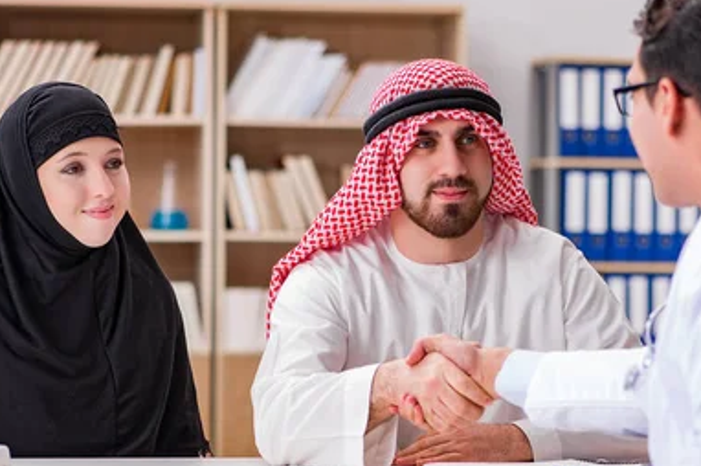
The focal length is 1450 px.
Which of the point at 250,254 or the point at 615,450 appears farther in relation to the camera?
the point at 250,254

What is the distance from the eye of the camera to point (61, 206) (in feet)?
9.91

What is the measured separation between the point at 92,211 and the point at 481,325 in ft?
2.74

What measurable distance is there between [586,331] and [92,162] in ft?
3.55

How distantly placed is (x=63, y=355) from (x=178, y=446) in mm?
311

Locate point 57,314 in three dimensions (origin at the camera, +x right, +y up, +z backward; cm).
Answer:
(-61, -17, -306)

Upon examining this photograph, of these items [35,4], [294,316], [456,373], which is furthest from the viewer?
[35,4]

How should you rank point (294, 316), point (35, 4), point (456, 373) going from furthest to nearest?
1. point (35, 4)
2. point (294, 316)
3. point (456, 373)

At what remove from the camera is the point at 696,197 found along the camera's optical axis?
1641mm

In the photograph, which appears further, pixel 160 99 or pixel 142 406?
pixel 160 99

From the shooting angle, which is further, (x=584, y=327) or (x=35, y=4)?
(x=35, y=4)

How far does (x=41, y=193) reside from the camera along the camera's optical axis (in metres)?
3.06

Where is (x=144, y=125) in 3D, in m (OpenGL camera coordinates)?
(-0.84, 0.43, -5.93)

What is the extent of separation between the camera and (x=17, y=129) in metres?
3.09

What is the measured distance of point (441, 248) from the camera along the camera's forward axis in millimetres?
2873

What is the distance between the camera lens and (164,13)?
5943 millimetres

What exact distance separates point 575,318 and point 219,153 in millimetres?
3124

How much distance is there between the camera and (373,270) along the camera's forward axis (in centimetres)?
285

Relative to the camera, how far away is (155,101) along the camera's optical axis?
5.80 m

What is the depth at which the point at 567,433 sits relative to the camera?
2.59m

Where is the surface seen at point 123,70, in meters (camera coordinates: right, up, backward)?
(-0.90, 0.64, -5.81)

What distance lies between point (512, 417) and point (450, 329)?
0.71 feet

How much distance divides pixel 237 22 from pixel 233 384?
1486 mm
